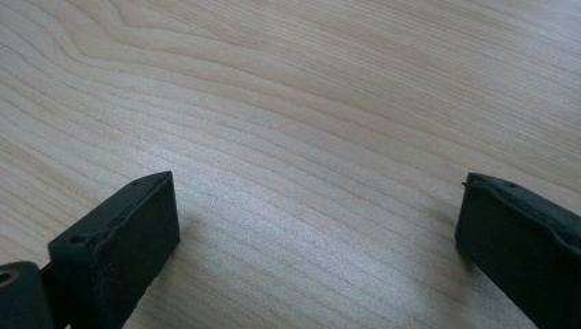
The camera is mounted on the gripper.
Please verify whether the lens is less than 1.9 inches from the surface at 400,266.

Nope

Camera-to-surface at 66,26 range in inches? A rough figure will do. Digits only.

6

the depth at the surface at 455,80 in inches? A rough figure will do. Digits only.

5

